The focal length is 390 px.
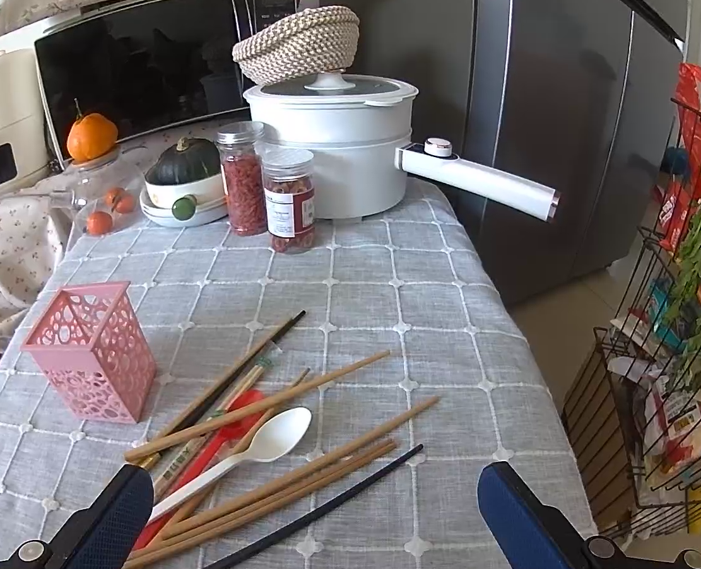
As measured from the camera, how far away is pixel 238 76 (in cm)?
60.8

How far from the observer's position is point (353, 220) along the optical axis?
1.750ft

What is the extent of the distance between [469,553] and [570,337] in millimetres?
750

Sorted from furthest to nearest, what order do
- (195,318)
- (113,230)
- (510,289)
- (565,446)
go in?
(510,289) → (113,230) → (195,318) → (565,446)

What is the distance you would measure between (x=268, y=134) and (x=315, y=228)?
0.136 metres

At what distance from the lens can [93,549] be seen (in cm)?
5.5

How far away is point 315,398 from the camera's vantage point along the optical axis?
30.8 cm

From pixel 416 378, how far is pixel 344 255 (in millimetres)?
198

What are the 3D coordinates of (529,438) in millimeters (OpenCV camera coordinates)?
(148, 117, 273)

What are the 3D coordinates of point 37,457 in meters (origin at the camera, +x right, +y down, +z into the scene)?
(-0.278, 0.140, 0.236)

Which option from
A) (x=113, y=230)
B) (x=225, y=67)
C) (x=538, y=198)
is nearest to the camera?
(x=538, y=198)

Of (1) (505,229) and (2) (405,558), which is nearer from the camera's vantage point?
(2) (405,558)

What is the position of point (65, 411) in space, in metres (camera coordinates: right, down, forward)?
(-0.267, 0.108, 0.279)

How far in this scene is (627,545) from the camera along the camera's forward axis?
39.1 cm

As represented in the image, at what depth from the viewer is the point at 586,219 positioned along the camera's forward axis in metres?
0.803

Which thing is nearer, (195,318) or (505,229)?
(195,318)

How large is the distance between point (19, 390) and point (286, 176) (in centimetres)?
37.6

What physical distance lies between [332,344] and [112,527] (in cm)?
29.5

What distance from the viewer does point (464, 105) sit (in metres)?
0.570

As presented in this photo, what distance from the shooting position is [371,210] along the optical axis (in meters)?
0.524

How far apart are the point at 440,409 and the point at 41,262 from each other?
28.85 inches

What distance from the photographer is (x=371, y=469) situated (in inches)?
10.15
